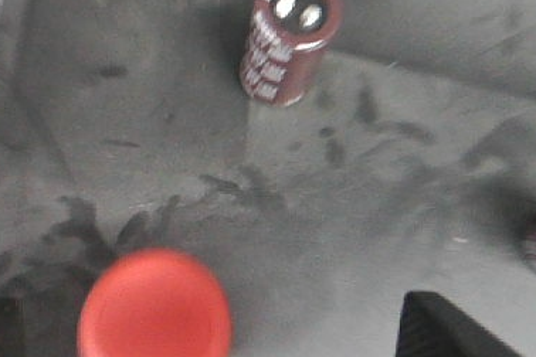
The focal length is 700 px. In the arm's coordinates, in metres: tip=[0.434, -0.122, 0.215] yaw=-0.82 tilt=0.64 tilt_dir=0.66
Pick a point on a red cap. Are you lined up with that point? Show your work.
Red cap: pixel (156, 330)
Where the gripper would land if it went straight down: (193, 343)
Offset right in the image ≈ -0.009 m
Offset up in the image ≈ 0.003 m
Image right, in the arm's axes = (cos(yaw), sin(yaw)) = (cos(-0.82), sin(-0.82)) = (0.682, -0.731)
Image up, in the arm's axes = (-sin(yaw), cos(yaw)) = (0.731, 0.682)
Move = offset right * image right + offset up * image up = -0.009 * (0.682, -0.731) + 0.003 * (0.731, 0.682) = (-0.004, 0.009) m
New position = tip + move = (0.434, -0.122) + (-0.004, 0.009) = (0.430, -0.113) m
Length of the move = sqrt((-0.004)^2 + 0.009^2) = 0.010 m
Lined up (within 0.02 m)? 0.010 < 0.02, so yes
